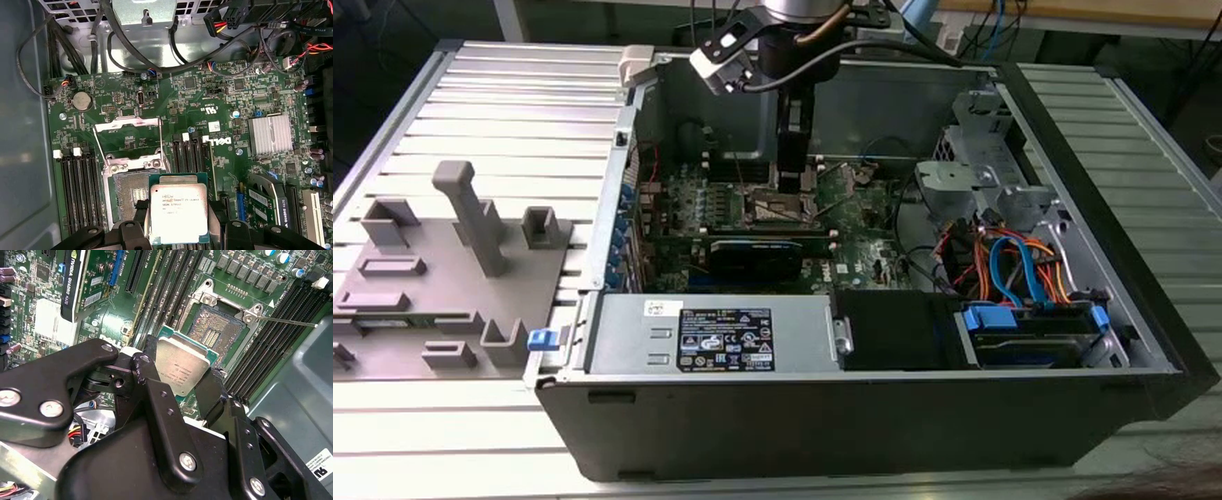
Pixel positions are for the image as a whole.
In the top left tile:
Report the depth value at the point at 41,151. In centimeters, please. Just the number.
21.1
In this picture, how far from the camera is the cpu cover at 128,141, in centimeters? Just the number.
23.3
what is distance of the point at 52,235 to the camera
In centimeters, please. Just the number.
21.5
What is the true 3D distance from the point at 15,192 to the cpu cover at 128,141, in centimeters? Just the number.
11.1
